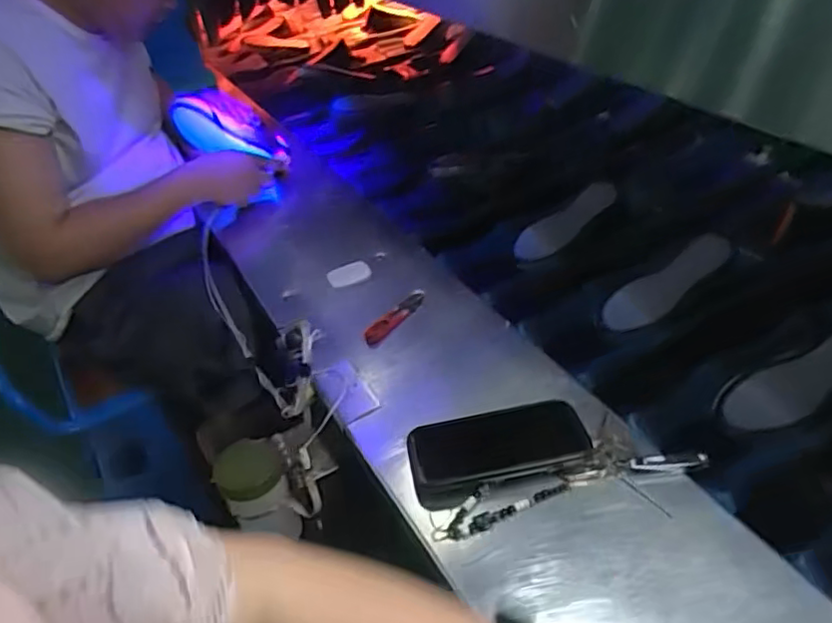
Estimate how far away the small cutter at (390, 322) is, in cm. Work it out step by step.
Edges: (365, 342), (425, 294)
Physical size parallel to the image plane: about 9.5 cm
Size in the image = sqrt((425 - 365)^2 + (342 - 294)^2) = 77 px
Focal length: about 630 px
Distance = focal length * physical size / size in the image = 630 * 9.5 / 77 = 77.7 cm
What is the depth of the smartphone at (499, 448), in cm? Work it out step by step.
Edges: (411, 471), (589, 435)
Physical size parallel to the image plane: about 17.4 cm
Size in the image = sqrt((589 - 411)^2 + (471 - 435)^2) = 182 px
Distance = focal length * physical size / size in the image = 630 * 17.4 / 182 = 60.2 cm
